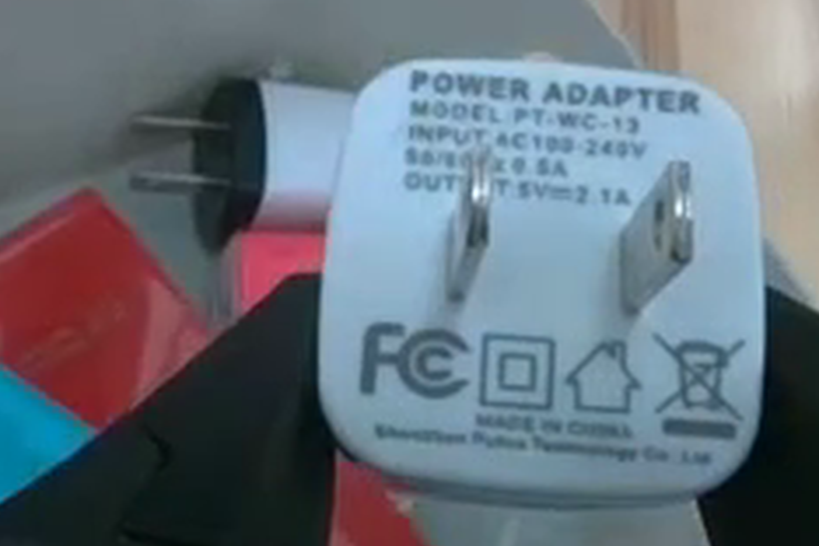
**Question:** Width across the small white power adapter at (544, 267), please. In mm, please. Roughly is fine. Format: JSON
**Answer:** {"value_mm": 33}

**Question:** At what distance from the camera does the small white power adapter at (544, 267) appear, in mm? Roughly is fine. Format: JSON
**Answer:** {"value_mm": 84}

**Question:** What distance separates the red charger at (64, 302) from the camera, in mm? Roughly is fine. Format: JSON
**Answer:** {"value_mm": 189}

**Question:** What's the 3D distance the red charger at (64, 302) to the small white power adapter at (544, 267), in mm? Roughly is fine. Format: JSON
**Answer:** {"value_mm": 126}

